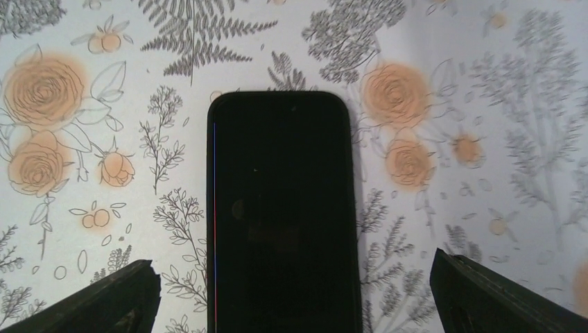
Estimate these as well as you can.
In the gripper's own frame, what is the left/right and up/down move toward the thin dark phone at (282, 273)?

0.4 inches to the left / 1.7 inches down

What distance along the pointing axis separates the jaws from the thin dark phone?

About 1.8 inches

